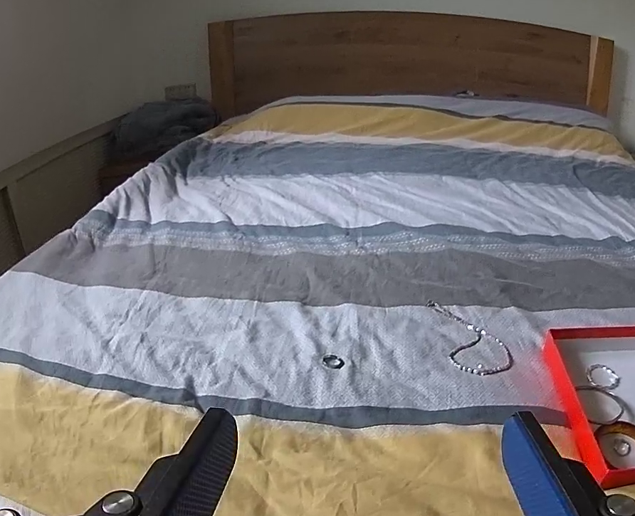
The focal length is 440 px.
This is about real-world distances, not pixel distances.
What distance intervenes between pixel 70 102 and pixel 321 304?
1.60 metres

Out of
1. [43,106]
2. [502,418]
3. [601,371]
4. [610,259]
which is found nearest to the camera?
[502,418]

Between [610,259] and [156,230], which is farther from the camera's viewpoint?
[156,230]

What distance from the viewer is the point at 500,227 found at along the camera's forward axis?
78.6 cm

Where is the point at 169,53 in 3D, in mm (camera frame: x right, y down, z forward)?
(-752, -1018, 1919)

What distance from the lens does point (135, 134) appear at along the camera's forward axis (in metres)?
1.83

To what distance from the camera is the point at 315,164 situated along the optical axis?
121.0cm

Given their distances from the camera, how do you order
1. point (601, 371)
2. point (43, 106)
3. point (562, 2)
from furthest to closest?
point (562, 2)
point (43, 106)
point (601, 371)

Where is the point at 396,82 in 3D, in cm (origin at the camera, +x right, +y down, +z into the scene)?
(33.2, -78.2, 181.5)

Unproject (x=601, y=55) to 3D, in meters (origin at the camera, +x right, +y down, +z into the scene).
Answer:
(1.262, -0.980, 1.559)

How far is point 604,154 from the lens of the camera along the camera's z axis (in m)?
1.33

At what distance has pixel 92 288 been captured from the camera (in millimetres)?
637

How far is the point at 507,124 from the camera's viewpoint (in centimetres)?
147.9

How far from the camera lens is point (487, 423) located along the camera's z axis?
1.252 feet

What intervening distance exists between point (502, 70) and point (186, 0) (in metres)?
1.51

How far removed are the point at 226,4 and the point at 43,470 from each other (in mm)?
2016

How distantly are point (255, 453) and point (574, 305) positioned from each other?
0.47 meters

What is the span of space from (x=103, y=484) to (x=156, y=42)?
2108mm

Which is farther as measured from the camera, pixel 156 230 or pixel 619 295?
pixel 156 230

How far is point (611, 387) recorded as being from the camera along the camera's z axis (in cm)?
40.3

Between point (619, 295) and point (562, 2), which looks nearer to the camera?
point (619, 295)

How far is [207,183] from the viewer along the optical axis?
44.21 inches

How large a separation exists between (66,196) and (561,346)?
1.81 metres
